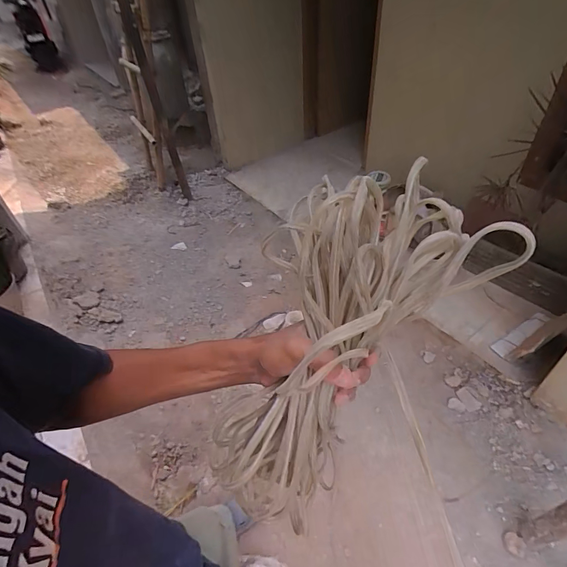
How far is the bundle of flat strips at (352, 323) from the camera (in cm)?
33.6
